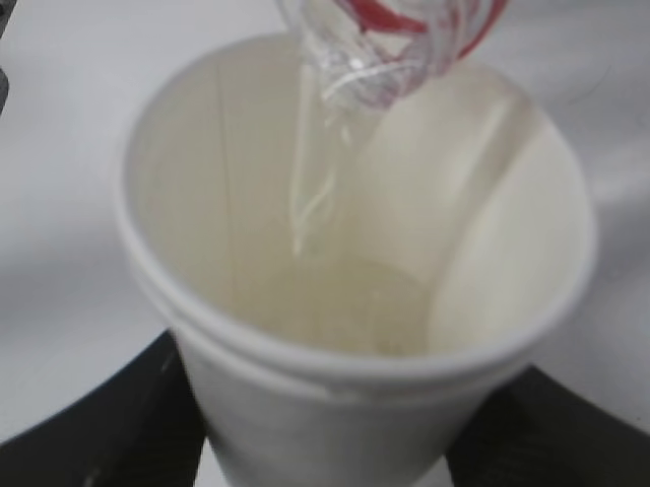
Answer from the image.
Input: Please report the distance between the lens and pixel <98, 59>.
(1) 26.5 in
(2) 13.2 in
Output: 2
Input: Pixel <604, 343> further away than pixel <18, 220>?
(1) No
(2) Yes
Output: 1
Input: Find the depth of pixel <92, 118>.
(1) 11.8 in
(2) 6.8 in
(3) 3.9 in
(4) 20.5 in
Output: 1
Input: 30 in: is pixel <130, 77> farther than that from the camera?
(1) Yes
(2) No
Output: 2
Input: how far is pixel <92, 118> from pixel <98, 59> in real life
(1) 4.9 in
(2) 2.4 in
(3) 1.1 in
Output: 2
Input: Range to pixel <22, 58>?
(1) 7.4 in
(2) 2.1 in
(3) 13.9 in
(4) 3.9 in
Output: 3
